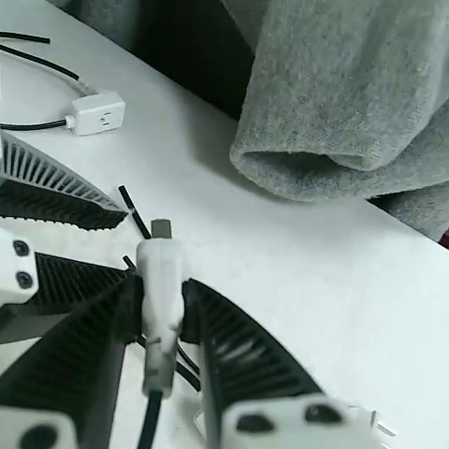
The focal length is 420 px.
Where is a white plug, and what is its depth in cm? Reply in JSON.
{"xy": [98, 112], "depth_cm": 39.0}
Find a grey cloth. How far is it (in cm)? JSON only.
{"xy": [360, 103], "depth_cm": 30.9}
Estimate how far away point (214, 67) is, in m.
0.488
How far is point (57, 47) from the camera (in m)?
0.490
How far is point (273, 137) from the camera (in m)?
0.346
